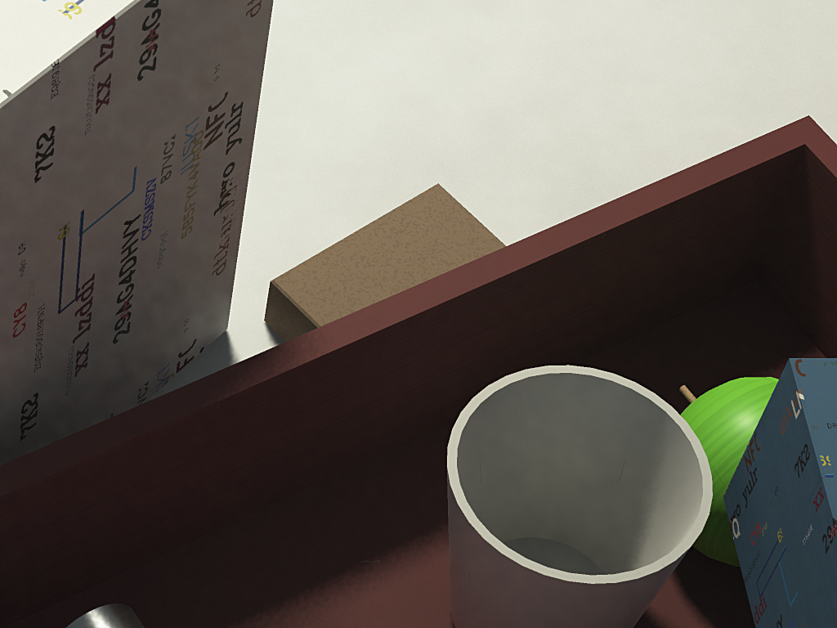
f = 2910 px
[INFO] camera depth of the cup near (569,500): 94 cm
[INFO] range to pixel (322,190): 104 cm
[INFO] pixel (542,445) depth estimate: 92 cm
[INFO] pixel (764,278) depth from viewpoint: 104 cm
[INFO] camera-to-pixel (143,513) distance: 90 cm
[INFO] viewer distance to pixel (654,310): 101 cm
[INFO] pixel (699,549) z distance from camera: 94 cm
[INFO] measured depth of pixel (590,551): 95 cm
